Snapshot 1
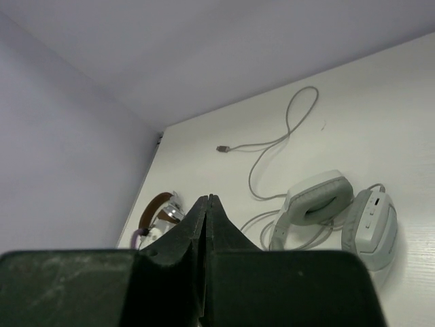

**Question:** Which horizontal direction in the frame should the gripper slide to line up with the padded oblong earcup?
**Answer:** right

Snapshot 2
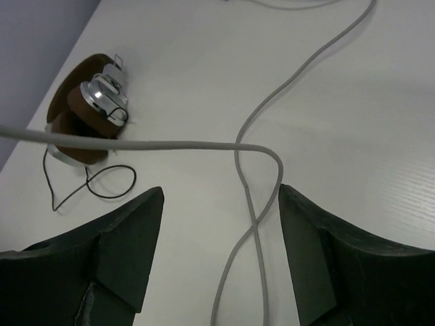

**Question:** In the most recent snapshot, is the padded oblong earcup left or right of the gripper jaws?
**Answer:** left

